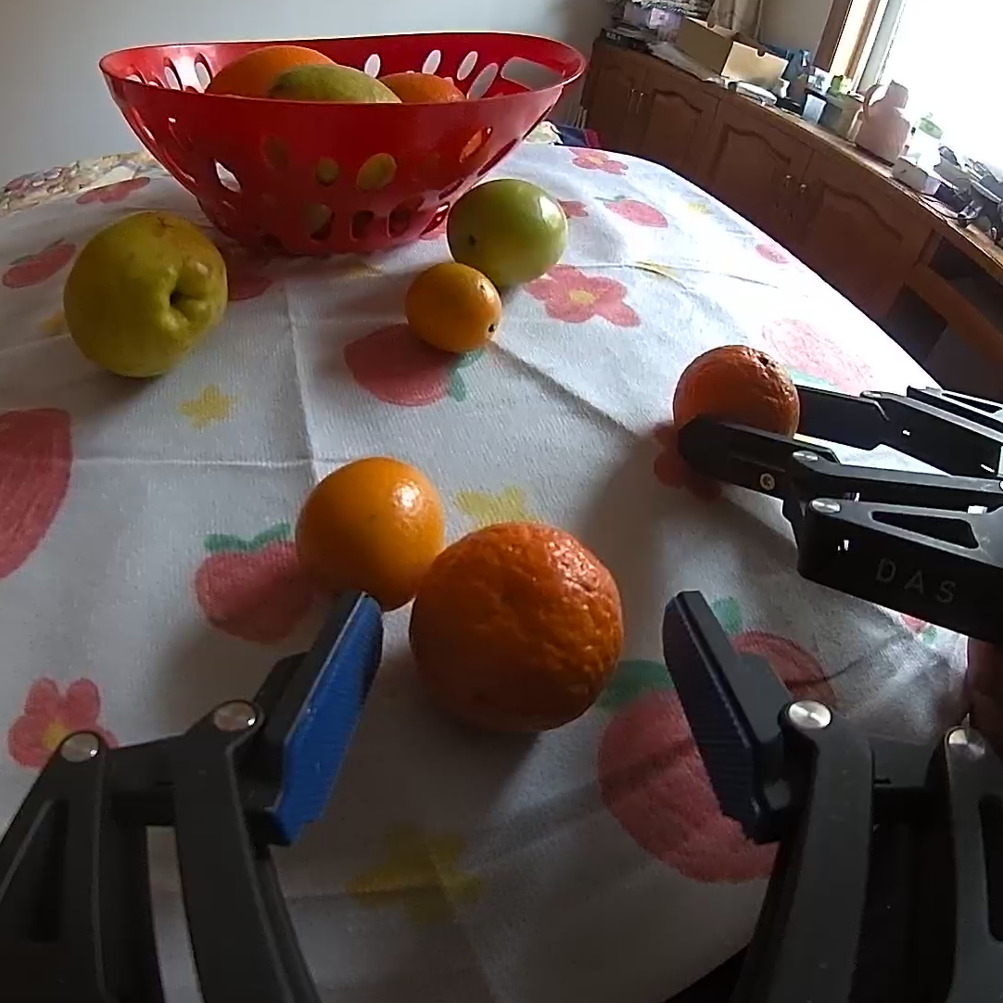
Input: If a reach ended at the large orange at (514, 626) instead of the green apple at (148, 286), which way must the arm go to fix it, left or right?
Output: left
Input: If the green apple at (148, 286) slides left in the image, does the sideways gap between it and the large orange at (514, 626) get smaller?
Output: no
